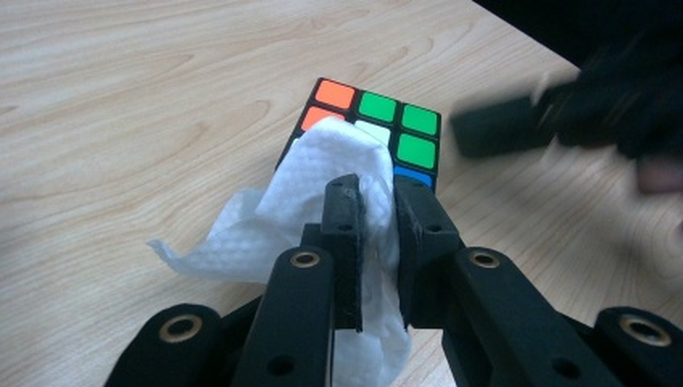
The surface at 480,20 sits 0.339 m from the camera.
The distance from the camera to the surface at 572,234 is 0.199 m.
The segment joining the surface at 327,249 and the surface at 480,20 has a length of 0.351 m.
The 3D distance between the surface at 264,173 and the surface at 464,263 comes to 0.136 m.
